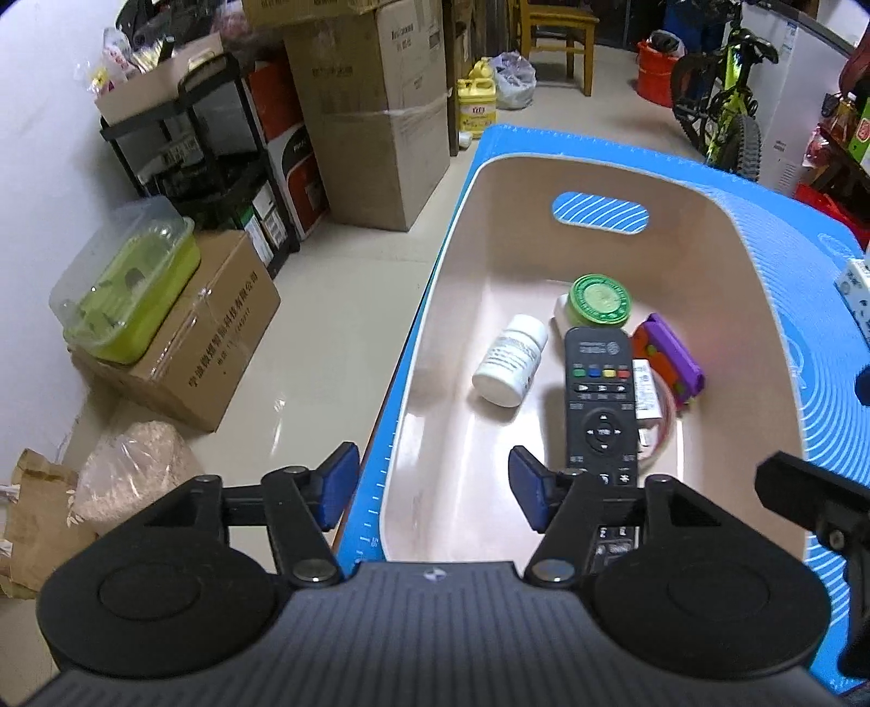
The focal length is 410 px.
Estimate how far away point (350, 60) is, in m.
0.666
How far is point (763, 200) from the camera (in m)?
0.421
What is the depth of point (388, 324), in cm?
90.7
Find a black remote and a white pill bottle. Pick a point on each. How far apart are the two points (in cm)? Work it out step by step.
Black remote: pixel (601, 402), depth ~ 23.5 cm
White pill bottle: pixel (511, 359), depth ~ 26.9 cm
Offset across the image ~ 5.8 cm
Depth offset = 26.9 - 23.5 = 3.4 cm
Distance = sqrt(offset across the image**2 + depth offset**2) = sqrt(5.8**2 + 3.4**2) = 6.7 cm
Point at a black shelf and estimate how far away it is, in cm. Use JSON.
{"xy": [179, 157], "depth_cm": 75.3}
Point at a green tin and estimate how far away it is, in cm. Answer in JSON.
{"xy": [601, 299], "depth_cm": 27.7}
